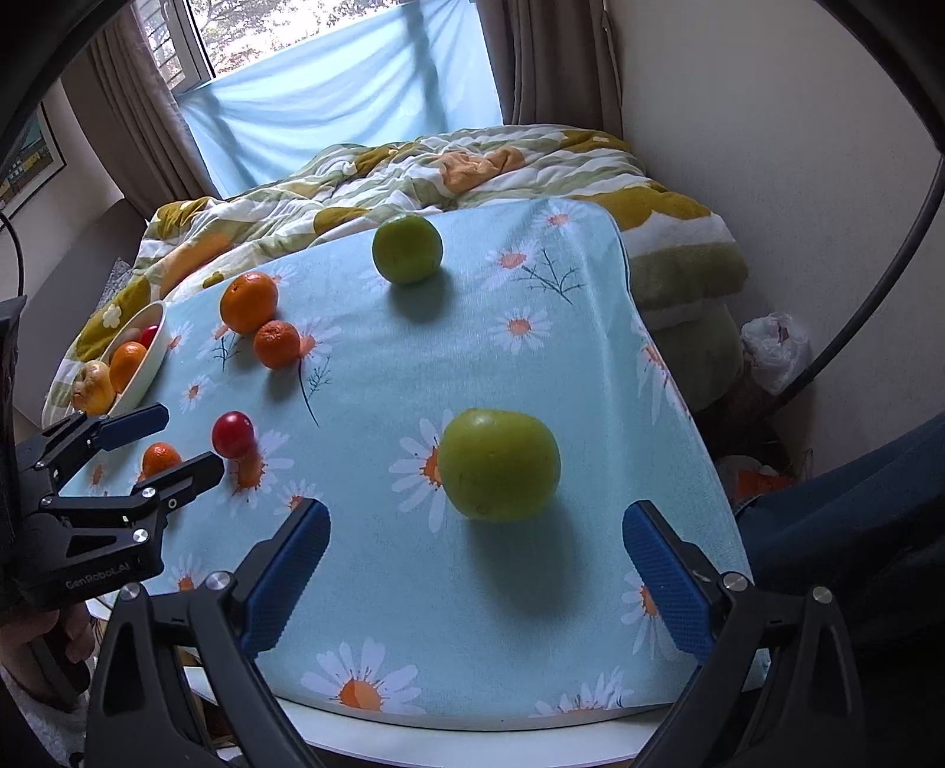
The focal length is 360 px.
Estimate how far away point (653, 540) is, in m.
0.088
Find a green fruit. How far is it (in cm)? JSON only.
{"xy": [497, 459], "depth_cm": 13.2}
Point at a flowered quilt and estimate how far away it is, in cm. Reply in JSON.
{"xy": [687, 262], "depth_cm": 38.2}
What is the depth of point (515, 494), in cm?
13.3
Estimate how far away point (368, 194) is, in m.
0.813
